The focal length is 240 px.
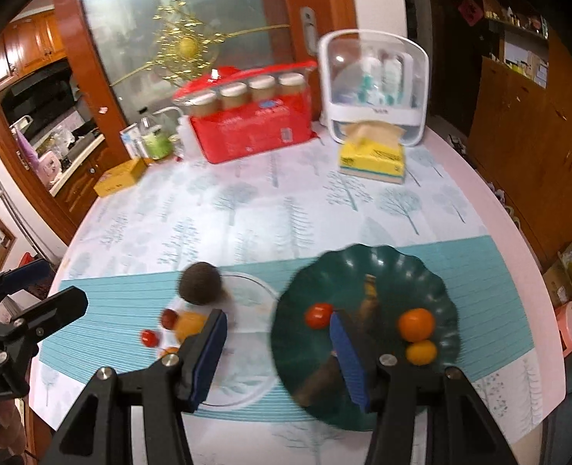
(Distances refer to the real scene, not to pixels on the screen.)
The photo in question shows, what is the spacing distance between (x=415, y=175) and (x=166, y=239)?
1.757ft

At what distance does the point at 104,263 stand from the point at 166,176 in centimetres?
29.7

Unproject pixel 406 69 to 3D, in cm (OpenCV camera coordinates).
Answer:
(27.7, -38.1, 39.4)

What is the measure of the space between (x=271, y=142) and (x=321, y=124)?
19.8 centimetres

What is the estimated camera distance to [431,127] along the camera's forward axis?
2206 millimetres

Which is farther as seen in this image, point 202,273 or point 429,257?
point 429,257

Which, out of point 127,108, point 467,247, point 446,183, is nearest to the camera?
point 467,247

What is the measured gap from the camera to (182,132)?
22.75 inches

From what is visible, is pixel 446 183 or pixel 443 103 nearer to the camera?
pixel 446 183

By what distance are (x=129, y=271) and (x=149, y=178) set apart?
1.135 feet

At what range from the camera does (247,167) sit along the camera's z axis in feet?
1.766

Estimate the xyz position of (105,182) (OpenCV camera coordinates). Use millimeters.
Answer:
(-574, -175, 582)

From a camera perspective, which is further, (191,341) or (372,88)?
(372,88)

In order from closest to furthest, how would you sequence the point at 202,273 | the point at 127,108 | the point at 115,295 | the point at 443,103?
the point at 202,273 < the point at 115,295 < the point at 127,108 < the point at 443,103

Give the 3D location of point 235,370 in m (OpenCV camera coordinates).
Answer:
(-0.062, 0.169, 0.250)

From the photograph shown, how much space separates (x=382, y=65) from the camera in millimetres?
452

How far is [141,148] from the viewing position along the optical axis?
0.621m

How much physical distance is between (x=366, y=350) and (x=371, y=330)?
0.569 ft

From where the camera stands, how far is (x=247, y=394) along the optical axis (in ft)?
0.748

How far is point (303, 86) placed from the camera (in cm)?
46.7

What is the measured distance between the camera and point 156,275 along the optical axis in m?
0.364

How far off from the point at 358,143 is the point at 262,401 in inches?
17.90

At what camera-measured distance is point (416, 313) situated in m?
0.228
